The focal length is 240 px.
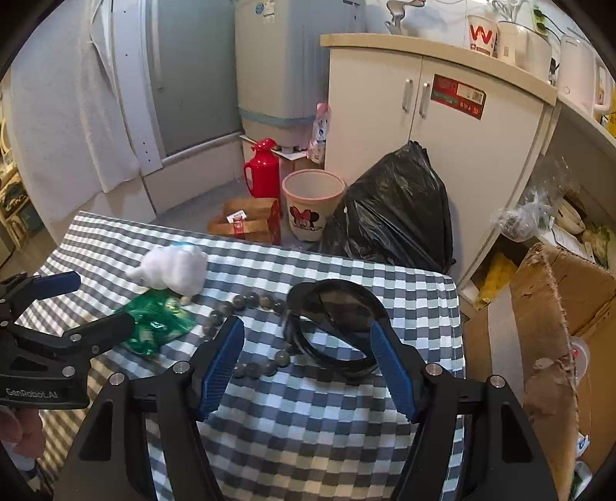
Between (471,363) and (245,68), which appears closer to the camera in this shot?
(471,363)

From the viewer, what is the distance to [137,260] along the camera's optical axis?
0.22 m

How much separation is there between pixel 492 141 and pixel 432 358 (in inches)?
21.77

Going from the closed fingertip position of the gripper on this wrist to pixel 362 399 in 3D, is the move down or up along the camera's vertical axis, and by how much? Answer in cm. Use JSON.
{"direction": "down", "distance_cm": 5.9}

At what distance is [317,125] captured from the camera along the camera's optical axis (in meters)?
0.80

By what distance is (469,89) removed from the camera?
35.7cm

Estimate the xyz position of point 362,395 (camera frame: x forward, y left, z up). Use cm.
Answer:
(14.2, -3.7, -9.4)

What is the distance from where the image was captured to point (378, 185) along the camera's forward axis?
2.015 feet

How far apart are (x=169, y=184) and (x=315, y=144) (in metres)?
0.80

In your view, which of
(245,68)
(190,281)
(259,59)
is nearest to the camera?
(190,281)

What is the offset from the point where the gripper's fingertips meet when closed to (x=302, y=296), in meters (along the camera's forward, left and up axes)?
(0.008, 0.004, 0.015)

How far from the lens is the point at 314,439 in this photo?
0.12 m

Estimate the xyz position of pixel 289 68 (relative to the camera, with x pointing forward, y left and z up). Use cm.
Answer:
(65.4, 6.6, 68.7)

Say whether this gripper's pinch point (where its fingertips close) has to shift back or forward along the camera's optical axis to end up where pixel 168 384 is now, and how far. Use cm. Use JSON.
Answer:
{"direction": "back", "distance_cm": 7.0}

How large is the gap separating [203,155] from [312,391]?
129.1 cm

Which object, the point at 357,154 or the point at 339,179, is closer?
the point at 357,154

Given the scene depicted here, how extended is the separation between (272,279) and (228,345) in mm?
123

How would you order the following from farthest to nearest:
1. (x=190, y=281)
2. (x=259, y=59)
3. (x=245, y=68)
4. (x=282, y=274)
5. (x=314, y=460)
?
(x=245, y=68), (x=259, y=59), (x=282, y=274), (x=190, y=281), (x=314, y=460)

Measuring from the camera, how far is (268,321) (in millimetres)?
185

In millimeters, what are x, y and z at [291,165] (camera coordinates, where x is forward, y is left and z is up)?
(944, 68, 388)

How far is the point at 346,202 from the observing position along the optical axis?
69.3 cm

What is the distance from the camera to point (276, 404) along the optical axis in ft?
0.45

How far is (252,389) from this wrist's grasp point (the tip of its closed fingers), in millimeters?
69

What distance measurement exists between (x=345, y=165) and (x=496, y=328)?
821mm

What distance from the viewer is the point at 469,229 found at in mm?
563

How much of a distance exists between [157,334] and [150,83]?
3.837ft

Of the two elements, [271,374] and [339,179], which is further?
[339,179]
